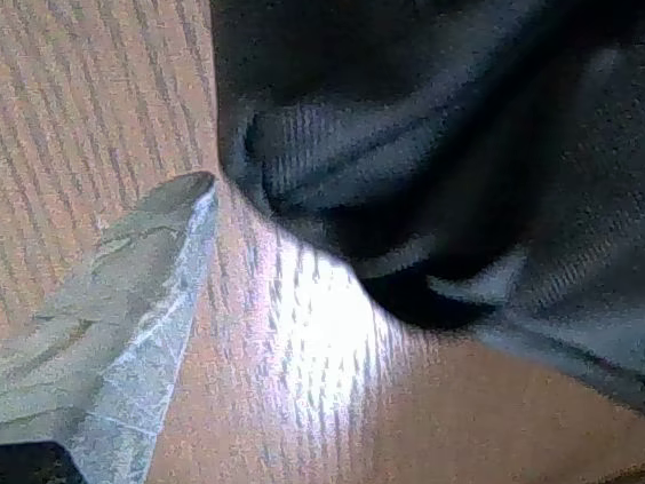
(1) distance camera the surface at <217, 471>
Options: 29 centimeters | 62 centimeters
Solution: 29 centimeters
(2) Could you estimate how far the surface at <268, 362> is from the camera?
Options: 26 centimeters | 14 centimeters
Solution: 26 centimeters
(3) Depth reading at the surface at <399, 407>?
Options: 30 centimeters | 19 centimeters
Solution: 30 centimeters
